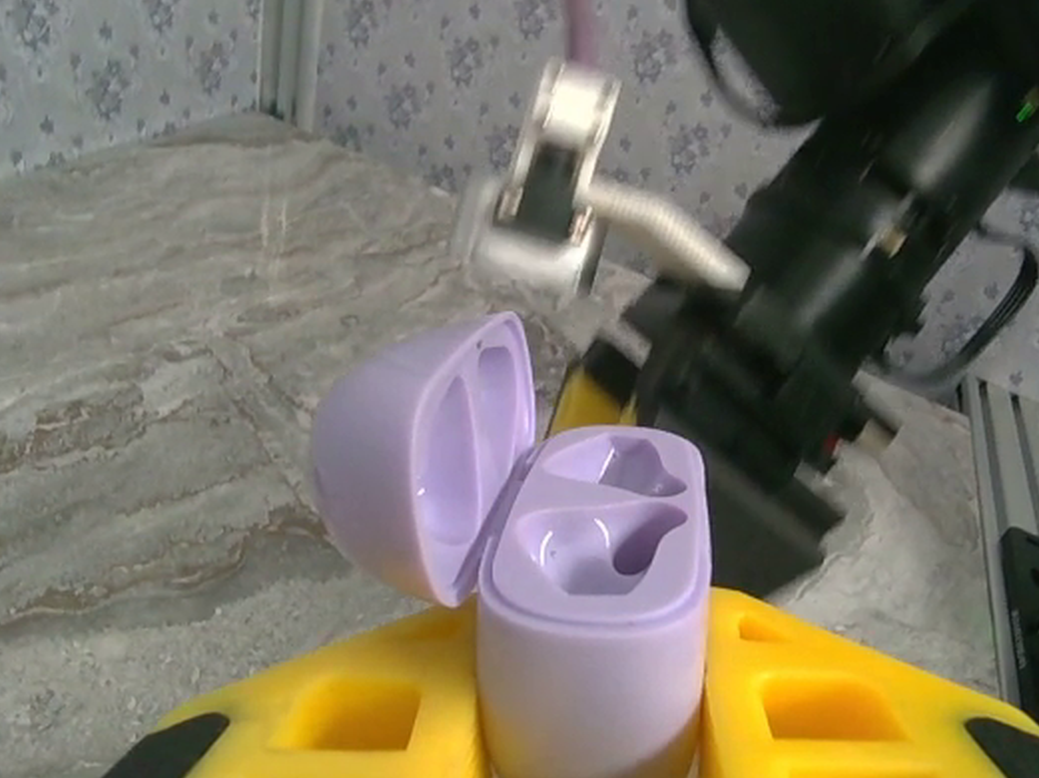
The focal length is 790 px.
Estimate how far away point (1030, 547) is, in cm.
50.6
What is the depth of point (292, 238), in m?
0.587
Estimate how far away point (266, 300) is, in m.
0.514
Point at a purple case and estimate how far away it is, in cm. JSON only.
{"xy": [593, 623], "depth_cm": 6.0}
